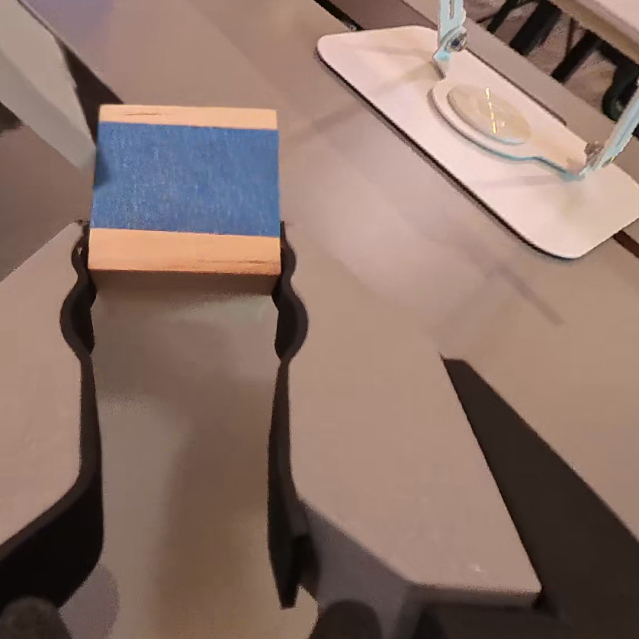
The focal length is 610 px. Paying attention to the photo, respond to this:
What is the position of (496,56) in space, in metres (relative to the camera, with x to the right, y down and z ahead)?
(0.144, -0.234, 0.574)

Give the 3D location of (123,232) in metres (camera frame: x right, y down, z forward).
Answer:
(-0.040, -0.018, 0.116)

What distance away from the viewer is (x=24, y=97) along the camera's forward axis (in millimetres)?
107

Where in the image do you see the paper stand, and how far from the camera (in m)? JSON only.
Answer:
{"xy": [483, 126], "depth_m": 0.442}

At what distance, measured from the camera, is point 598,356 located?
0.351 metres

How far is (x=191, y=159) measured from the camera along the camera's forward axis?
122 mm

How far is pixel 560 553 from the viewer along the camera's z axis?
7.5 centimetres

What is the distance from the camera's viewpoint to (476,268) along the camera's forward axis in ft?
1.159

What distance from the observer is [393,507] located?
7.5cm

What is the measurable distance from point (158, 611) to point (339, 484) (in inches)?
4.96

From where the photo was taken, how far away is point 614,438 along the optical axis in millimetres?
317

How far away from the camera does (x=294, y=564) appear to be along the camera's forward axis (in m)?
0.081
